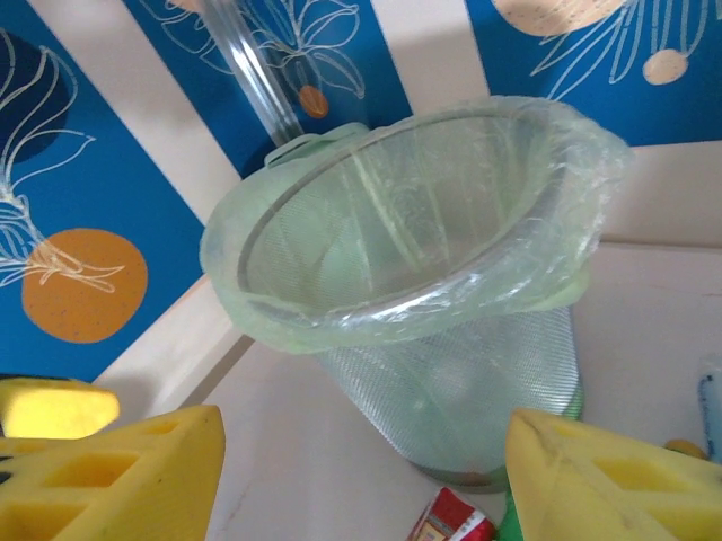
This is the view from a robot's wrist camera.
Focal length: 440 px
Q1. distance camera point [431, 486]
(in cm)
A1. It's about 44.7 cm away.

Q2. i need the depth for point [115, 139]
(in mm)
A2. Point [115, 139] sits about 626 mm away.

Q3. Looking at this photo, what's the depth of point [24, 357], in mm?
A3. Looks like 573 mm.

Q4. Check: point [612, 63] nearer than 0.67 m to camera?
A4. yes

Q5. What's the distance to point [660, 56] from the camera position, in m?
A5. Around 0.436 m.

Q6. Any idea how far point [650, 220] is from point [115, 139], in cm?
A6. Roughly 73.2 cm in a straight line.

